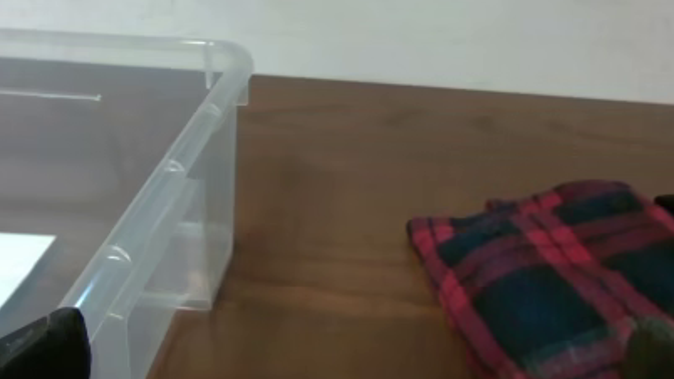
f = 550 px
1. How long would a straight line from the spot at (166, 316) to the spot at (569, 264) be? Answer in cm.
22.4
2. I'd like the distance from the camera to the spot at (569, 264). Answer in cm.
28.6
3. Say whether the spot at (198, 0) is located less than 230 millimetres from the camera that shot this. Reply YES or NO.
NO.
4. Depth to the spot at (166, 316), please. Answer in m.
0.317
